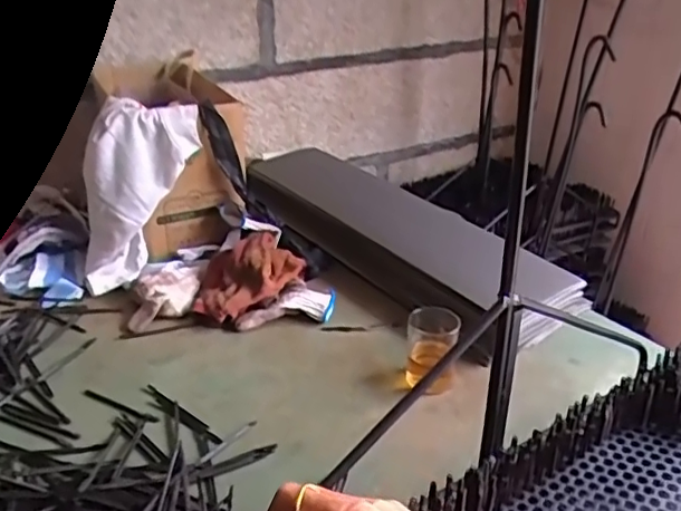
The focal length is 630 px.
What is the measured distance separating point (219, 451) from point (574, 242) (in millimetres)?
1025

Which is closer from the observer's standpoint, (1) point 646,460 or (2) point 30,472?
(1) point 646,460

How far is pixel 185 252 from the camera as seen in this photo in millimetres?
970

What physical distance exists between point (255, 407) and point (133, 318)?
25.2 cm

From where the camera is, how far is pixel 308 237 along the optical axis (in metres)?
1.050

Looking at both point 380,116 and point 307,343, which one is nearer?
point 307,343

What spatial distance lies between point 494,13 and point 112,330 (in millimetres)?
1699

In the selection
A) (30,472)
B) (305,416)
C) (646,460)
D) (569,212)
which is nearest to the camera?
(646,460)

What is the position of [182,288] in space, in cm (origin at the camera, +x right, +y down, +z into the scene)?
(-21.8, 4.5, 87.1)

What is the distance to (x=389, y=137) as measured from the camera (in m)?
1.602

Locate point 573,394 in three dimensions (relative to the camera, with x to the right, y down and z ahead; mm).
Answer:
(257, 153, 698)

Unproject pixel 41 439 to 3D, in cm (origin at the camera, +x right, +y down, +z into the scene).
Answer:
(-30.8, 18.9, 65.2)

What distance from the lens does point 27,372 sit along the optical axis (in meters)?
0.748

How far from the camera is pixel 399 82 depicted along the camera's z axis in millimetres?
1635

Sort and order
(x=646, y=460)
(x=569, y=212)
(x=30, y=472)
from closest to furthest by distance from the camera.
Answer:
(x=646, y=460) < (x=30, y=472) < (x=569, y=212)

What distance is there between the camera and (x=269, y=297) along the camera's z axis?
2.730 feet

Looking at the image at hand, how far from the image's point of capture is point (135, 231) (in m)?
0.899

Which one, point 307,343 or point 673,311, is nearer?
point 307,343

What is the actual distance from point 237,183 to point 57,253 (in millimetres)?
295

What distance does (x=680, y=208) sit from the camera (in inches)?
51.95

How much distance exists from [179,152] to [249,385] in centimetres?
36.2

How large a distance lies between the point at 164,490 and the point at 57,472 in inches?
4.66

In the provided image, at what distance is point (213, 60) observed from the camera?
4.148ft
